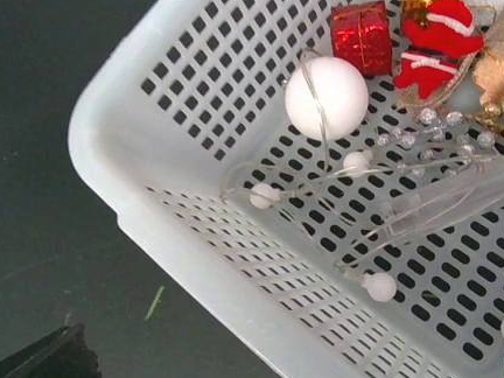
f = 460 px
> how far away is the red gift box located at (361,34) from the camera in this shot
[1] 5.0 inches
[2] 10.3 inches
[2]
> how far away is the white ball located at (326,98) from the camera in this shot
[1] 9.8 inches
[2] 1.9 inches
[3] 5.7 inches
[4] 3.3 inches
[1]
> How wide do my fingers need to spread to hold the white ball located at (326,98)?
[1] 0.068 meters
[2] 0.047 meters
[2]
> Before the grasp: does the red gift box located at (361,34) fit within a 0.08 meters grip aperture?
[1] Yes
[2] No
[1]
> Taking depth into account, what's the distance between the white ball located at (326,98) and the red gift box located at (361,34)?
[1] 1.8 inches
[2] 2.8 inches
[1]
